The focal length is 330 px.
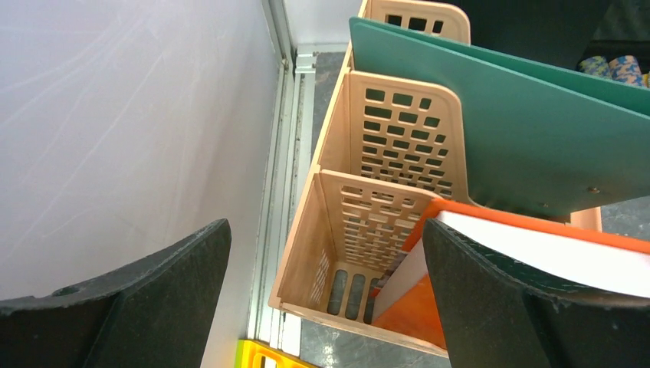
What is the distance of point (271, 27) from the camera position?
568 mm

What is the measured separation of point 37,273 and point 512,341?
0.662ft

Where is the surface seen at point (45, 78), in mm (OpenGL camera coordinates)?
(-139, 52, -160)

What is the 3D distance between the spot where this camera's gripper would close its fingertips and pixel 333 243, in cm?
21.0

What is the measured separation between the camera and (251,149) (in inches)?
18.71

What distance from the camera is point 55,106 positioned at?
16.6 centimetres

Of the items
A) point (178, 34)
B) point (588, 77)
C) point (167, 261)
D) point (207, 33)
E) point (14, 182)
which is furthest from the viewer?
point (207, 33)

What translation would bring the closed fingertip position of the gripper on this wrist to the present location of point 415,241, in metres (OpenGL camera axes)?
(0.059, -0.019, -0.071)

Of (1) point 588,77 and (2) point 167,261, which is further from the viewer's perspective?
(1) point 588,77

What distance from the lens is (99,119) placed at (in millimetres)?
195

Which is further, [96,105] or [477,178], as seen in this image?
[477,178]

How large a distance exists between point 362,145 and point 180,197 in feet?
0.562

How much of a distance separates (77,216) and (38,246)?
2.5 cm

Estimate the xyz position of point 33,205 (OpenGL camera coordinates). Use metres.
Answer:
(-0.141, -0.009, -0.156)

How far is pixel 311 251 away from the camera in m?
0.249

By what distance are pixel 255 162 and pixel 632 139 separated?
1.375 ft

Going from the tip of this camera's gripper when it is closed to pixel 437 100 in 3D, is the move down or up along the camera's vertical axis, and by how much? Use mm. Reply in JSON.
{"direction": "up", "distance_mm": 79}

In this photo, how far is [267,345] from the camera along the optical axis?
0.430m

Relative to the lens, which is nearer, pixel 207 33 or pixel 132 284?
pixel 132 284

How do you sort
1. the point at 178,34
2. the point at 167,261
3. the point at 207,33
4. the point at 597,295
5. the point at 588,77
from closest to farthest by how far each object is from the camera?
the point at 597,295
the point at 167,261
the point at 588,77
the point at 178,34
the point at 207,33

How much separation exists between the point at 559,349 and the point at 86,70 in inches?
9.42

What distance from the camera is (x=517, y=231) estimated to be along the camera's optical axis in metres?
0.172

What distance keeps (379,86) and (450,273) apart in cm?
16.2

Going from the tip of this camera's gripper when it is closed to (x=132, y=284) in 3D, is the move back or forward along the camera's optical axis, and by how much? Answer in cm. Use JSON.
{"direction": "back", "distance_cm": 7.0}

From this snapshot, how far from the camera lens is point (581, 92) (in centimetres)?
18.5

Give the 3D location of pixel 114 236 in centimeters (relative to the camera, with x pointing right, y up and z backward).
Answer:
(-13.7, -3.3, -20.9)

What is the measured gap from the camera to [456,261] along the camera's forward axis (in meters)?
0.110
